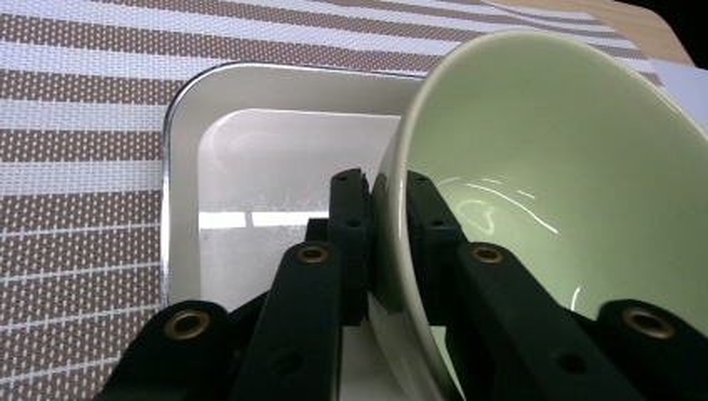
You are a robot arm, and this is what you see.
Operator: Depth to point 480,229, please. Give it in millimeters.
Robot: 143 mm.
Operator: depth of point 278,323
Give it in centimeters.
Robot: 5.6 cm.
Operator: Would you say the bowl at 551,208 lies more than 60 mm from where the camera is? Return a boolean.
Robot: True
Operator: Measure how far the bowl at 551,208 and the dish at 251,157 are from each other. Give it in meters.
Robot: 0.117 m.
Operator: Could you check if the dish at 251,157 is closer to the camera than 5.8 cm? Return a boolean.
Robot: False
